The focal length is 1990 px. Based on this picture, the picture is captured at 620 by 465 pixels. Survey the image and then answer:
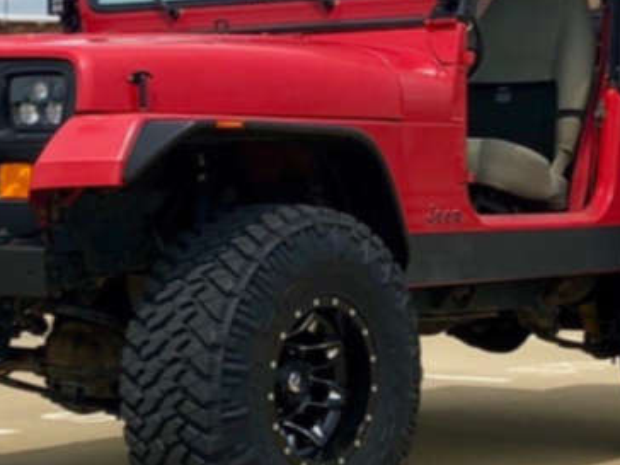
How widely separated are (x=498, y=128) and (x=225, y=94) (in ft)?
7.79

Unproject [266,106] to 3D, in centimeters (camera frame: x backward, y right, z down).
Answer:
(-569, -12, -36)

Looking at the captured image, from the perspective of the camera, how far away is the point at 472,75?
7413 millimetres

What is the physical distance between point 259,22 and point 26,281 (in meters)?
2.03

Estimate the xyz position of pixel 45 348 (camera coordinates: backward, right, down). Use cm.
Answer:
(-586, -78, 34)

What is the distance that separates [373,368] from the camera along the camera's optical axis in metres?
5.78

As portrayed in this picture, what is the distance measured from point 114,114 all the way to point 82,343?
92 cm

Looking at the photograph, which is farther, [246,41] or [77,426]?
[77,426]

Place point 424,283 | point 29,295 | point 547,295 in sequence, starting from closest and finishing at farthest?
point 29,295 → point 424,283 → point 547,295

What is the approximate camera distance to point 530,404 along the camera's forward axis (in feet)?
31.1

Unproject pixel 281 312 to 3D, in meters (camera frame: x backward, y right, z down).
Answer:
(-5.45, -0.08, 0.22)

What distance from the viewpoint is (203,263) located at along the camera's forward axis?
212 inches

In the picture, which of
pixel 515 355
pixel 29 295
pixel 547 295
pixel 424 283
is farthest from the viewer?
pixel 515 355

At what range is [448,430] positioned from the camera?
848cm

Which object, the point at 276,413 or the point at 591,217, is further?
the point at 591,217

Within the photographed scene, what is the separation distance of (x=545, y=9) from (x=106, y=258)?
9.50 feet

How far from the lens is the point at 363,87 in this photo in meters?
6.06

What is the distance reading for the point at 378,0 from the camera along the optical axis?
22.3ft

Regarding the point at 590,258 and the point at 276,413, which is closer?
the point at 276,413

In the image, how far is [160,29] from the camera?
283 inches

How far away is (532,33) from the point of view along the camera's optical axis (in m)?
7.79

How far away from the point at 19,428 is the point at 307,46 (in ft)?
9.34

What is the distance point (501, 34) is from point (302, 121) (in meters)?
2.40
